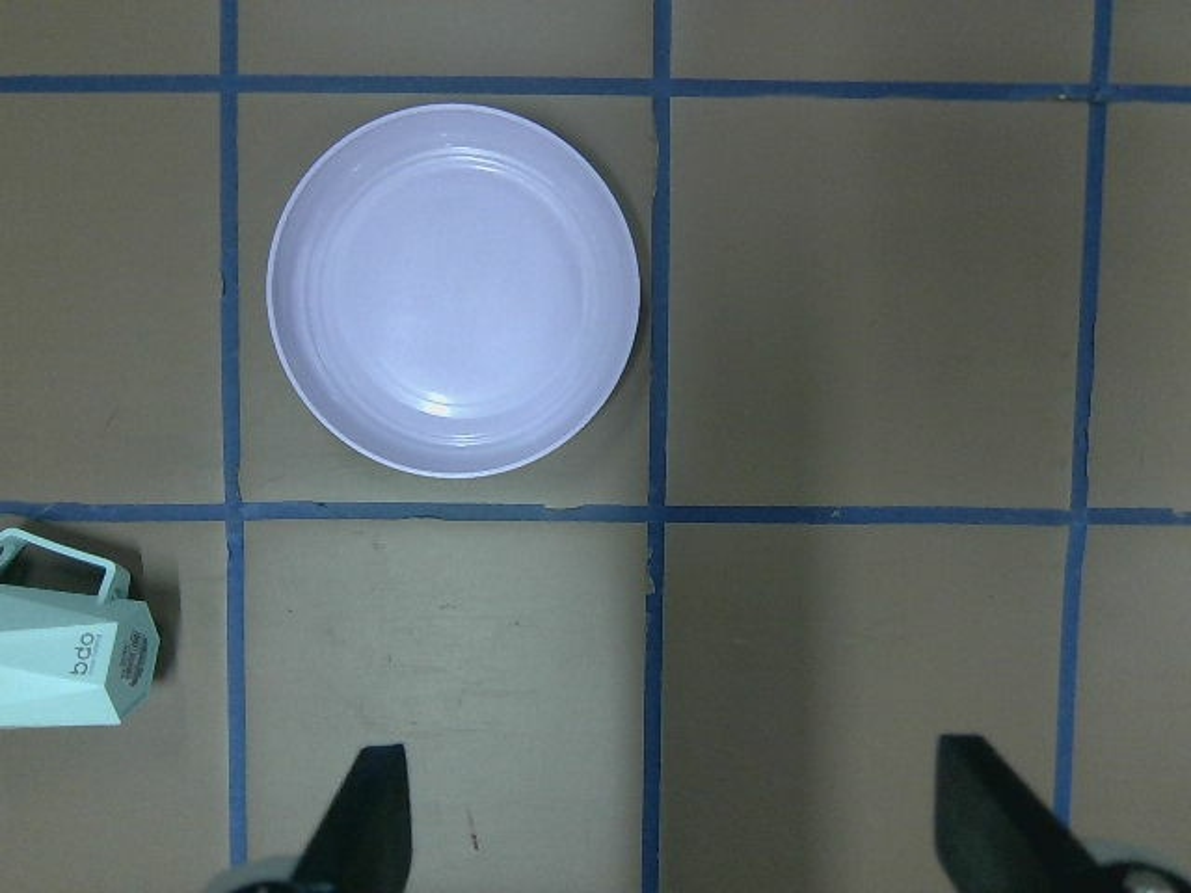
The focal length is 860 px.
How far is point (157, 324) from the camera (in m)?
0.49
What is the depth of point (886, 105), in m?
0.48
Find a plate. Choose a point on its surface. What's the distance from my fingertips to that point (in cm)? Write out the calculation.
Where the fingertips would meet: at (667, 759), depth ≈ 16.0 cm
Plate: at (456, 279), depth ≈ 48.5 cm
Ahead = object depth − fingertip depth = 48.5 − 16.0 = 32.5 cm
Right of the fingertips ≈ -9.3 cm
Down from the fingertips ≈ -15.3 cm
Total distance = √(ahead² + right² + down²) = √(32.5² + (-9.3)² + (-15.3)²) = 37.1 cm
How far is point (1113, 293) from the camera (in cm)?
49.0
